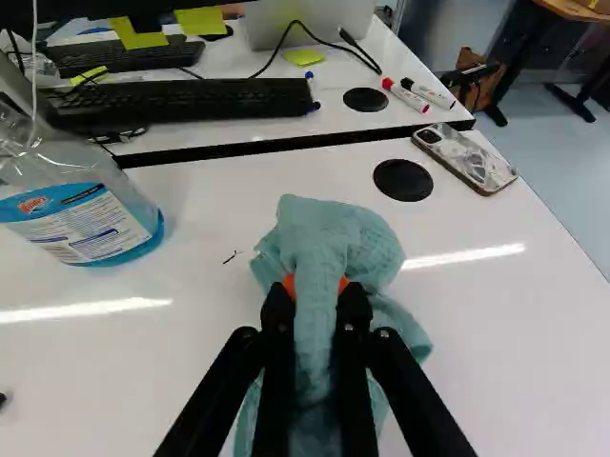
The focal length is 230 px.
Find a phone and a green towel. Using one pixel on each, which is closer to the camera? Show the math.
Phone: at (465, 157), depth ≈ 36.2 cm
Green towel: at (329, 238), depth ≈ 14.2 cm
Depths: 14.2 < 36.2
Closer: green towel
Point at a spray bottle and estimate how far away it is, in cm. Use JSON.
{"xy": [91, 214], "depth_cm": 20.5}
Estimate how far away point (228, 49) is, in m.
0.568
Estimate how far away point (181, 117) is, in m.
0.396
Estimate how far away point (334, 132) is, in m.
0.399
